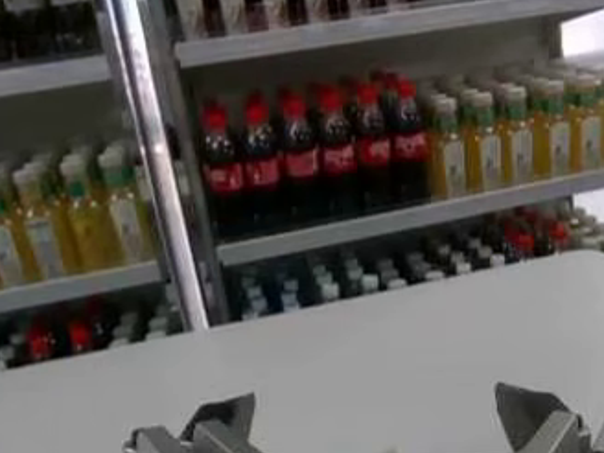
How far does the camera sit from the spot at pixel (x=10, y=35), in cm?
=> 108.9
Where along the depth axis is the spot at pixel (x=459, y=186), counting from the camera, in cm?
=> 117.7
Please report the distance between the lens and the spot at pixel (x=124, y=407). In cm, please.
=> 50.6
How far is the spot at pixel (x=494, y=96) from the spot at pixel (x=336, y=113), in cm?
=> 33.0
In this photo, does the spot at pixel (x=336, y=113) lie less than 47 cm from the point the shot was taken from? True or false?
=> false
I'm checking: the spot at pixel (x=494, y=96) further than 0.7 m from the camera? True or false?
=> true
